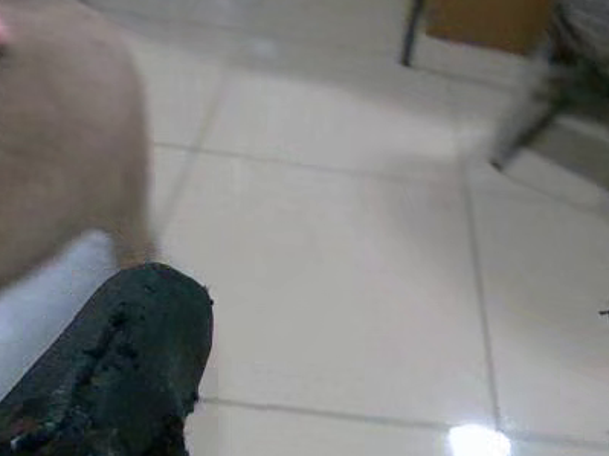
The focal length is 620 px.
In the real scene, the surface at (89, 420) and the surface at (74, 131) are separated by 60.0 centimeters, point to point.
Measured from the camera, the farther of the surface at (133, 194) and the surface at (327, 363) is the surface at (327, 363).
The surface at (327, 363) and the surface at (133, 194) are 35.7 centimeters apart.
The estimated distance from the surface at (431, 394) to the surface at (139, 195) is 47.3 centimeters.
Of the two, the surface at (139, 195) and the surface at (89, 420), the one nearest the camera is the surface at (89, 420).
The distance between the lens and the surface at (397, 334) is 92.5 centimeters.
Relative to the camera, the surface at (74, 131) sits at a depth of 62.0 centimeters.
